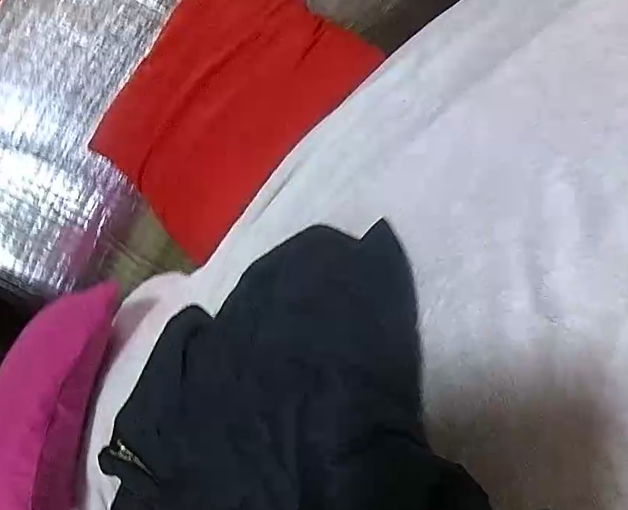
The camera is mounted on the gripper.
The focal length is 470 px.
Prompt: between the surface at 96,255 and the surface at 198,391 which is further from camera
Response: the surface at 96,255

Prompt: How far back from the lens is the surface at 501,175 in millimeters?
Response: 236 mm

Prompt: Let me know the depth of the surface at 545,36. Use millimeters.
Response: 285 mm

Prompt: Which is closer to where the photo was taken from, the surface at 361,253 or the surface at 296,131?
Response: the surface at 361,253

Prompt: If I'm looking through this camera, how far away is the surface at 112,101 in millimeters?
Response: 766 mm

